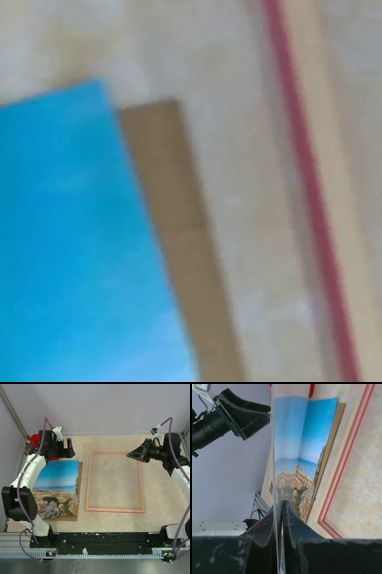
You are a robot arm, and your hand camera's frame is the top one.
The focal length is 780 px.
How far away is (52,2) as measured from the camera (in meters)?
0.325

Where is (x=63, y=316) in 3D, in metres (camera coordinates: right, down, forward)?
(-0.052, 0.052, 0.314)

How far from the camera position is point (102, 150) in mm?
322

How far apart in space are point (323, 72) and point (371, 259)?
3.42 inches

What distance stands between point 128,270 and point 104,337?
3.0cm

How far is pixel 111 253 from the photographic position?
32.1cm

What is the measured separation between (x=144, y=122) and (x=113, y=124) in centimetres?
1.3

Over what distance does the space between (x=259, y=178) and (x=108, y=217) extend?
6.9 centimetres

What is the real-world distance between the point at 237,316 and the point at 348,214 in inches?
2.72

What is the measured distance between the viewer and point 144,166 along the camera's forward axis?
0.327m

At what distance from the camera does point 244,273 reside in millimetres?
337

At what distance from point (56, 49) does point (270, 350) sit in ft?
0.517

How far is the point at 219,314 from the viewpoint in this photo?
0.330 metres

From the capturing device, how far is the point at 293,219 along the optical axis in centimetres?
34.4

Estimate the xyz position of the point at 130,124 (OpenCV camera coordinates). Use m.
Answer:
(-0.026, -0.027, 0.327)

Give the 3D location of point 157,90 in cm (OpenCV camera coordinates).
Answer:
(-1.5, -4.2, 33.3)

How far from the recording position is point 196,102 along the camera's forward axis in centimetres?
33.7

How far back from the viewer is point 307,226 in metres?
0.346
